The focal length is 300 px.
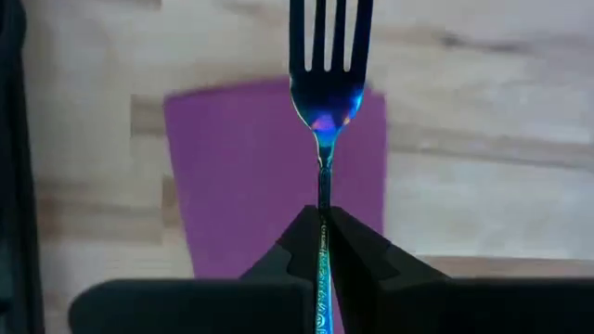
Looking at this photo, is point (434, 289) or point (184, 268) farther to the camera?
point (184, 268)

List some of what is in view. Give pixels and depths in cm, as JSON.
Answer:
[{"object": "blue iridescent metal fork", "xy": [326, 88], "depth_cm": 10.3}]

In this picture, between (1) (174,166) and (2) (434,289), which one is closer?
(2) (434,289)

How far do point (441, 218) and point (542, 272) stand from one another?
0.339ft

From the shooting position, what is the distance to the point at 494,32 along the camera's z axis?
198mm

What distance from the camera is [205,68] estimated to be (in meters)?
0.19

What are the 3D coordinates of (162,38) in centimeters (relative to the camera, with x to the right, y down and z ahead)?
(-8.4, -8.0, 18.3)

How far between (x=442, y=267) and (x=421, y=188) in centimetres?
6.7

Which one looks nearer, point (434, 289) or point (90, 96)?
point (434, 289)

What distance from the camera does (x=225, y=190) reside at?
196 mm

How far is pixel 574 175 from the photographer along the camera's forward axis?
0.740 feet

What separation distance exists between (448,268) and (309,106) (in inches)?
7.72

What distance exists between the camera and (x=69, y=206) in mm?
193

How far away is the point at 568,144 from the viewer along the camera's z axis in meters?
0.22

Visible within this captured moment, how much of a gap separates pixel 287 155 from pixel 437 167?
0.11m

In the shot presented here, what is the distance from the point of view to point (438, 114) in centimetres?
20.5

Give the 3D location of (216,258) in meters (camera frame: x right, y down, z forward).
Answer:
(-0.057, 0.062, 0.208)

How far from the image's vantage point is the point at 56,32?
0.17m
